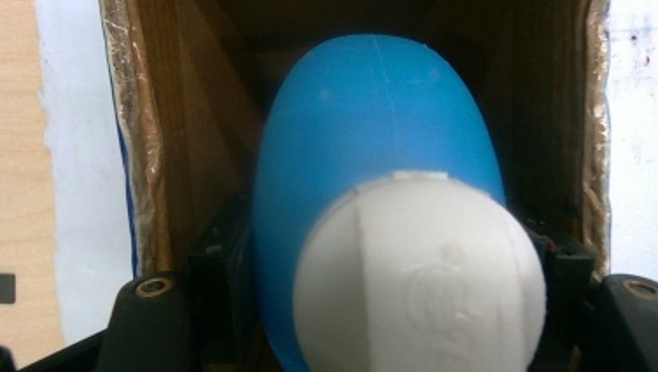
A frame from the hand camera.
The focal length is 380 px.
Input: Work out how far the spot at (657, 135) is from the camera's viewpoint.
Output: 241 millimeters
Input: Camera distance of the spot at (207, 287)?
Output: 69 millimeters
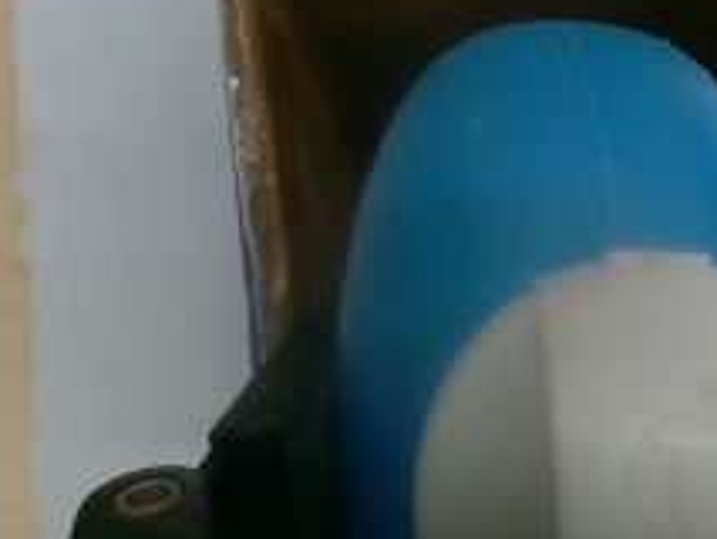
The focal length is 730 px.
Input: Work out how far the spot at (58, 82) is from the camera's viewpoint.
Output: 317 millimeters
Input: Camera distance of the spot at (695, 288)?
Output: 60 millimeters
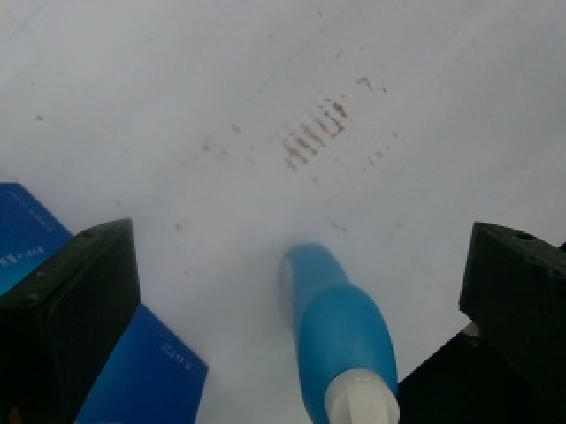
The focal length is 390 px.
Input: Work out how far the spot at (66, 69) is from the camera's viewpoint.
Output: 326 millimeters
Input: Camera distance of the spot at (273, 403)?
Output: 374 millimeters
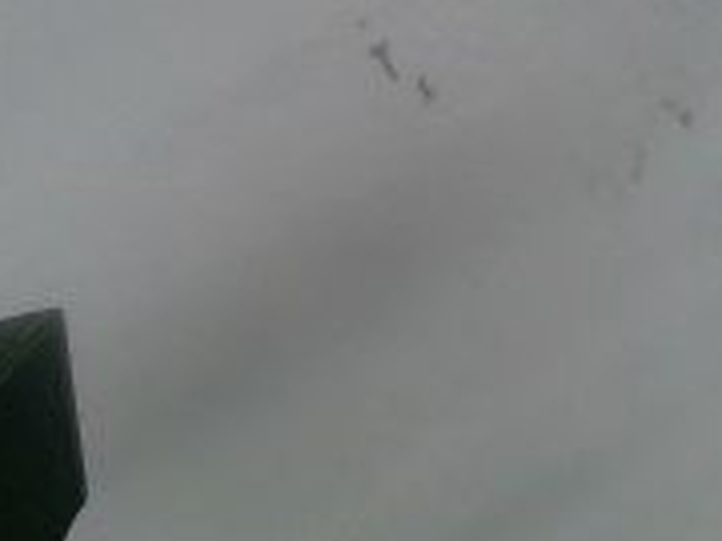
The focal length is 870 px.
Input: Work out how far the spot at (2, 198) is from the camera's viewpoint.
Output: 171 millimeters
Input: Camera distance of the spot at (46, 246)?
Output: 173 millimeters
